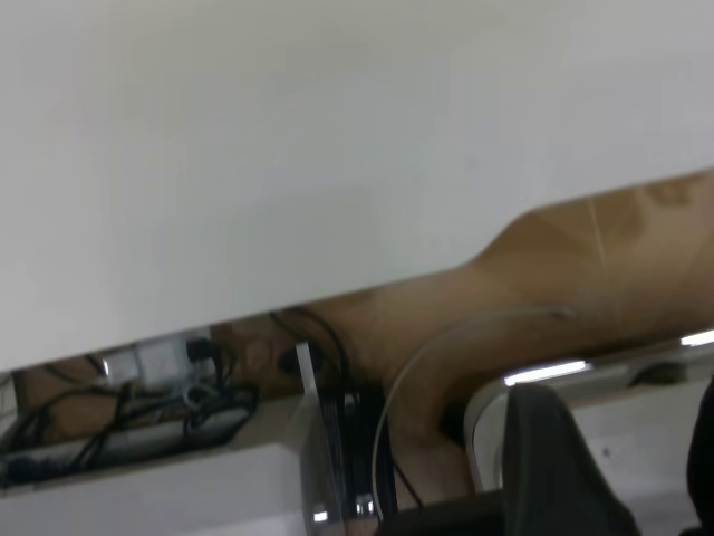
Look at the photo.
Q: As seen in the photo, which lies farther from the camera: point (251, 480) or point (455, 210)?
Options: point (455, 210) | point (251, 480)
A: point (251, 480)
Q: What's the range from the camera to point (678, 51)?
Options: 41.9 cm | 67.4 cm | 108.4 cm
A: 41.9 cm
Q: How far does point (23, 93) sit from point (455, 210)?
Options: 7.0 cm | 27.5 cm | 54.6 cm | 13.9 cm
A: 27.5 cm
